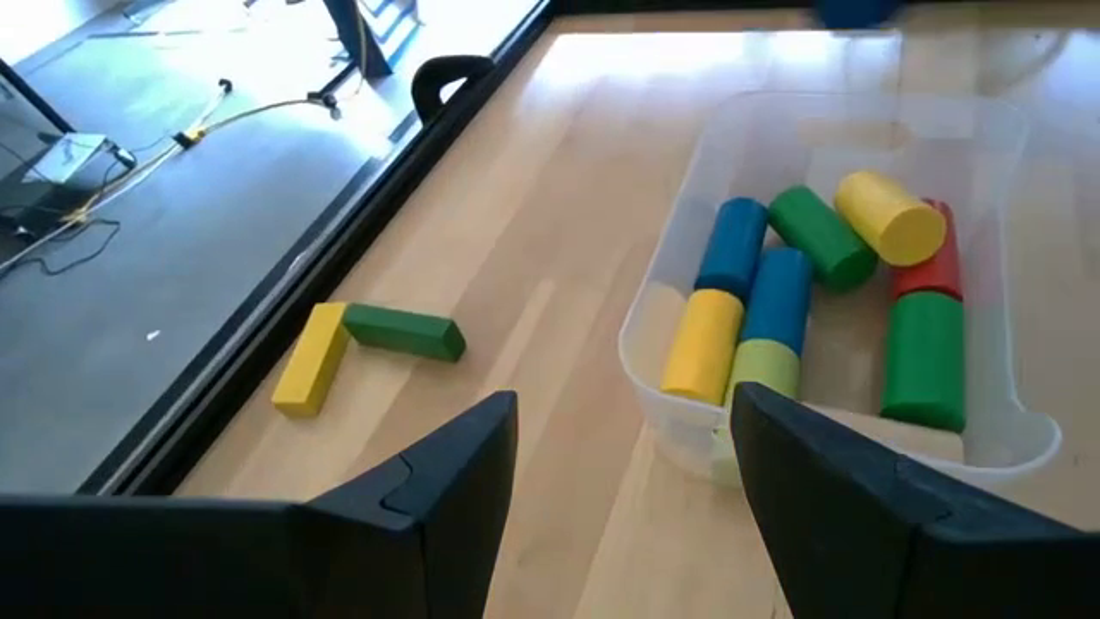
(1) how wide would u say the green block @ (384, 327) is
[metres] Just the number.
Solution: 0.026
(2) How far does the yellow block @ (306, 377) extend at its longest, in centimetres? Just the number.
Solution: 7.7
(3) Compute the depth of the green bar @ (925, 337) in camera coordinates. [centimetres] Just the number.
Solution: 24.2
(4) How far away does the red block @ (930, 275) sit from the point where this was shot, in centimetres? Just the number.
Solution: 26.0
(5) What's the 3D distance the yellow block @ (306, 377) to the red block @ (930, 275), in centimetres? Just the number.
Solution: 33.7
